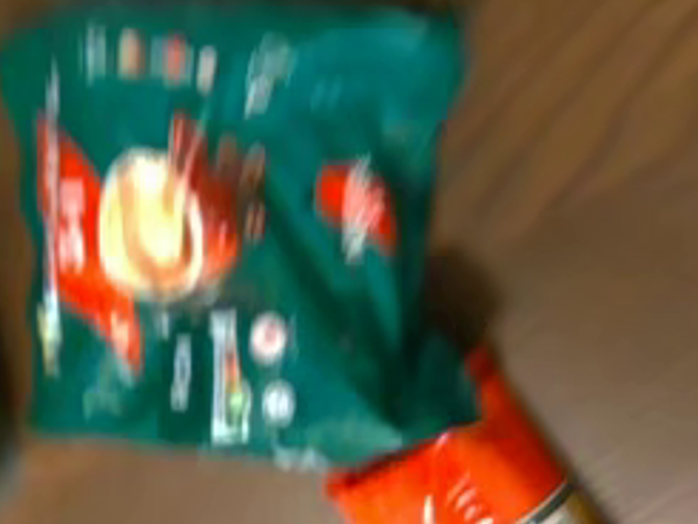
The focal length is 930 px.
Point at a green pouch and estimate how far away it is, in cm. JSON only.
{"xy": [223, 115], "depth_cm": 37.2}
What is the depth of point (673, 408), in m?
0.377
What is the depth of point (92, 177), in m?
0.386
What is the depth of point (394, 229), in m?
0.375
